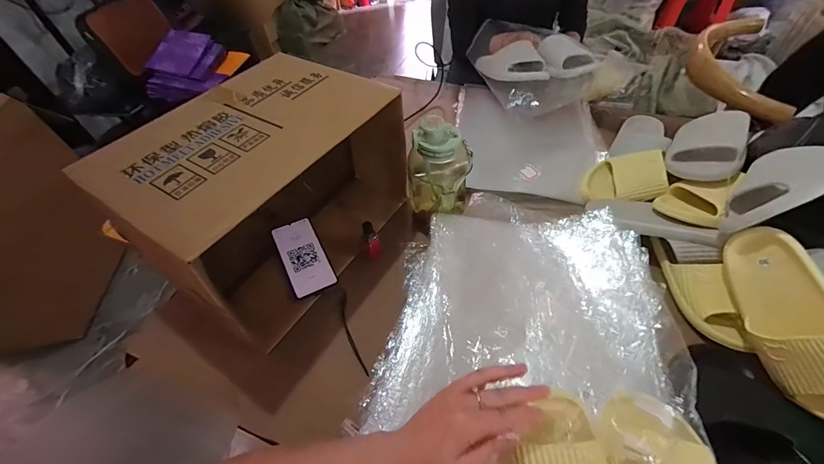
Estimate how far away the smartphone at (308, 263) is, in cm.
62.0
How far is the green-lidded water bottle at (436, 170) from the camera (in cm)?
62.0
